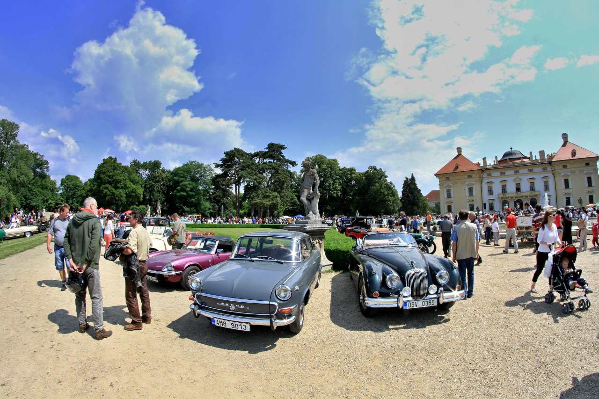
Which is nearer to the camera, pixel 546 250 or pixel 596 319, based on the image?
pixel 596 319

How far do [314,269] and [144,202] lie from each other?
6676 centimetres

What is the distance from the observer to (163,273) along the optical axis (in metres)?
7.28

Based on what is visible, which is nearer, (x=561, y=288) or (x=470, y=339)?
(x=470, y=339)

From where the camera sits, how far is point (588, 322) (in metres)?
4.91

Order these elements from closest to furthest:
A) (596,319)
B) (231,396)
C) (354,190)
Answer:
(231,396) < (596,319) < (354,190)

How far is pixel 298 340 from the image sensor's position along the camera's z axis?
478cm

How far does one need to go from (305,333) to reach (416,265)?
243 centimetres

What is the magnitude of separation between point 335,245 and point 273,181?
39167 mm

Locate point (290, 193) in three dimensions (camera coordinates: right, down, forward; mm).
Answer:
(-1548, -953, 50188)

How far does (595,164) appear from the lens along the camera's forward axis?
5622 cm

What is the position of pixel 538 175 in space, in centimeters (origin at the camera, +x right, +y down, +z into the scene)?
(4942, -503, 6119)

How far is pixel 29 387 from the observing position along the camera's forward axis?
333cm

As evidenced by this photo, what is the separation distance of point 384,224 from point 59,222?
96.3 feet

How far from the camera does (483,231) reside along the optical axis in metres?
19.6

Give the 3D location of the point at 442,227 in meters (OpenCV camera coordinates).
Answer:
(5.38, 1.05, 11.09)

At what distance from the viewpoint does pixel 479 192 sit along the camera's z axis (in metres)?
65.0

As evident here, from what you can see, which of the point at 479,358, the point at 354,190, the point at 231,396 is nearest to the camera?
the point at 231,396

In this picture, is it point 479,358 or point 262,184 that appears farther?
point 262,184

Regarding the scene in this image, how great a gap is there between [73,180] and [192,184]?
139ft

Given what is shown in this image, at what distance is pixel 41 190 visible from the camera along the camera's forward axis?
197 ft

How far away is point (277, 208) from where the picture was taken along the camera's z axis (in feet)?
154

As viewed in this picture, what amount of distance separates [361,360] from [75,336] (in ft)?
14.5
